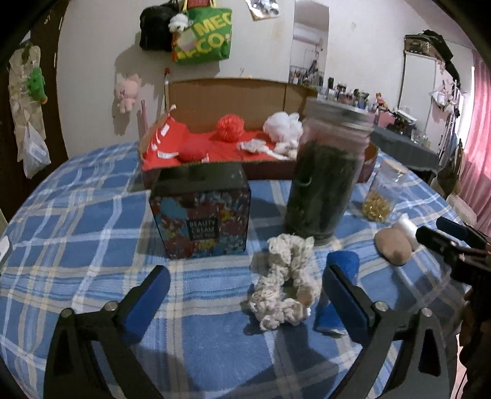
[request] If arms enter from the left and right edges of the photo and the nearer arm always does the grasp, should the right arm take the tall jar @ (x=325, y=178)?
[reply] Yes
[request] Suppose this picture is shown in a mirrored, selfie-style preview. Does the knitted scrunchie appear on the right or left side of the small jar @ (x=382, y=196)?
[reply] Right
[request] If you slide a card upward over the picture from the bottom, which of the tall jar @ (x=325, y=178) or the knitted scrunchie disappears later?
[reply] The tall jar
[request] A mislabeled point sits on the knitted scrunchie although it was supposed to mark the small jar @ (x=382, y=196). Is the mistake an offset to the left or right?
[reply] Left
